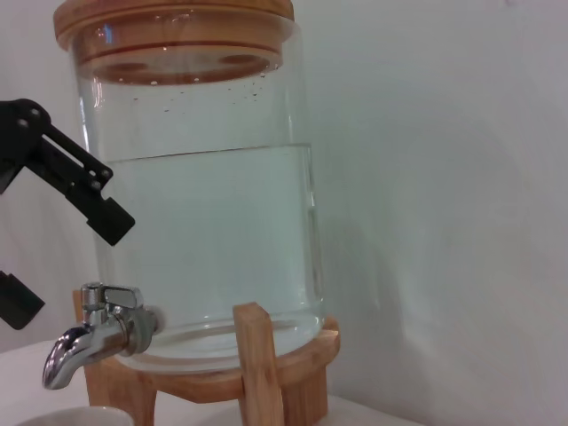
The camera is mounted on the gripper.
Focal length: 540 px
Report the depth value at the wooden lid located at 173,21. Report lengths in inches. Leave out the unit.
11.6
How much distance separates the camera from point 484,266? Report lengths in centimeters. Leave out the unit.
39.4
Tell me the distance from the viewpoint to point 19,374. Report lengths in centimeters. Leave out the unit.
64.8
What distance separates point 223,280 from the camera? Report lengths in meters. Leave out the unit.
0.320
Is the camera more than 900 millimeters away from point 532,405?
No.
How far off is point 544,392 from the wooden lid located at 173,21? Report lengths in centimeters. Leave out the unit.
34.4
